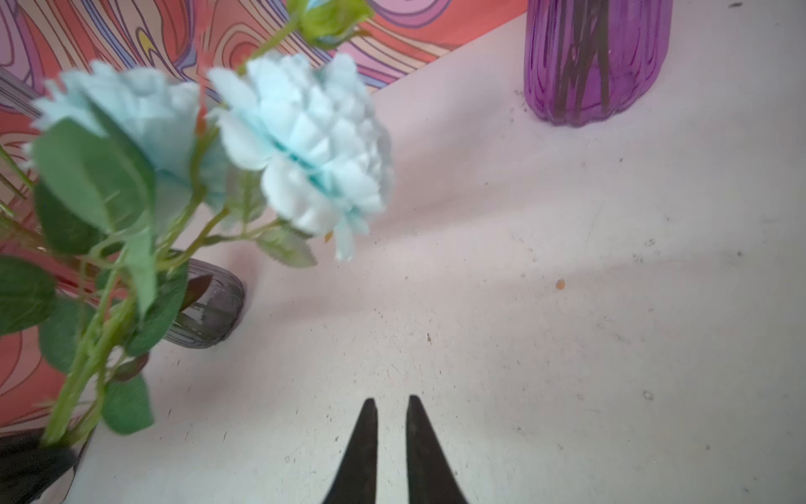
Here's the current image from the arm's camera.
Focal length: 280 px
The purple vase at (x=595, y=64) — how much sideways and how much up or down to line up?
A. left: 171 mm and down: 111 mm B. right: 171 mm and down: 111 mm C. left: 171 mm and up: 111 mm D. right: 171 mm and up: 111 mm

D

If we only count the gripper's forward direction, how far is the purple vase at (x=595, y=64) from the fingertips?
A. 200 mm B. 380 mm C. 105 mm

A

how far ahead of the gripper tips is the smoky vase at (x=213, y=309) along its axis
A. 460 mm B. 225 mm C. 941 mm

B

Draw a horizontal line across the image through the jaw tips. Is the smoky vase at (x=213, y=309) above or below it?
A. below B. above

B

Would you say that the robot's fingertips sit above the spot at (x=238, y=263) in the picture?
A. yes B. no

B

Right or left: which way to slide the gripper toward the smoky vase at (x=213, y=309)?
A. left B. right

A

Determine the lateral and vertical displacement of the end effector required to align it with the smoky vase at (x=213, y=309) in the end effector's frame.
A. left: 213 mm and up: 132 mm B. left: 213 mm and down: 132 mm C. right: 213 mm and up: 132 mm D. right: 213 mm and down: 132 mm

B

